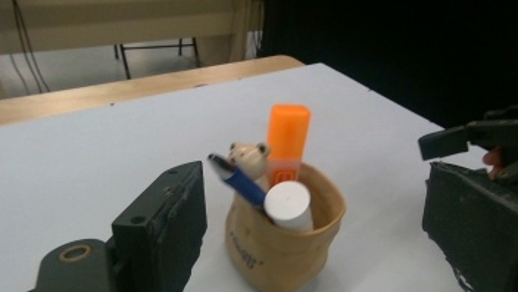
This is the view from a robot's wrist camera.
After turning the picture upside down, would the tan cup end up nearer the bottom edge than the white cylinder at [287, 196]?
No.
If a scanner read this picture from top to bottom, which of the tan cup or the white cylinder at [287, 196] would get scanned last?
The tan cup.
